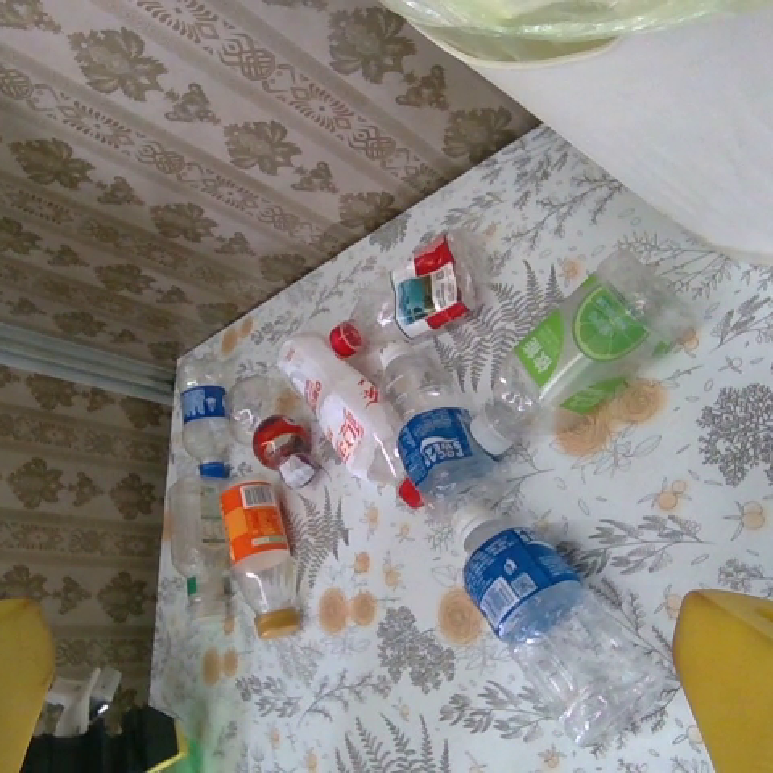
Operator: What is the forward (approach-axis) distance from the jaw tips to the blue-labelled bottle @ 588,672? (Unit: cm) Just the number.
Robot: 20.4
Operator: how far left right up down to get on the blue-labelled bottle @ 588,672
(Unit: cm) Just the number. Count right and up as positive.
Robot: (14.4, -25.1)
